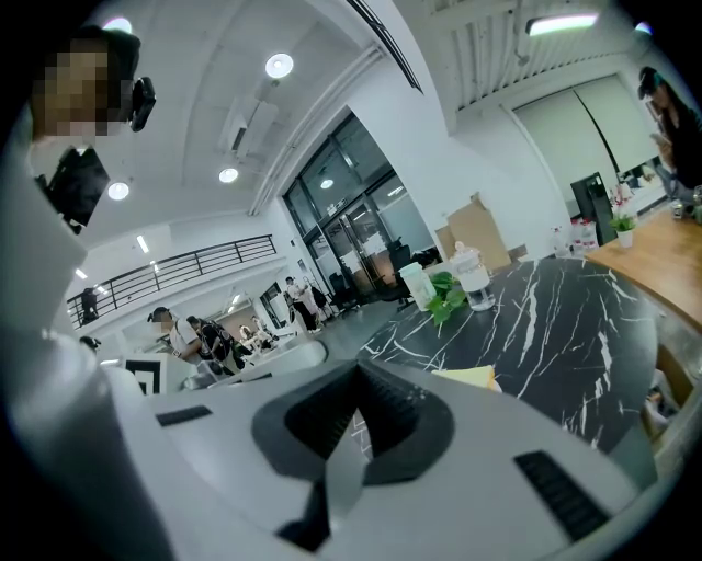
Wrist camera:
### I need to know: is the spot at pixel <257, 155> over 7ft from the camera?
Yep.

### Please report the distance between the lens and the spot at pixel <382, 321>.
8.4ft.

### Which is nearer to us in this shot, the spot at pixel <416, 217> or the spot at pixel <499, 366>?
The spot at pixel <499, 366>.

### dist the spot at pixel <257, 155> to the spot at pixel <499, 366>?
18.2ft.

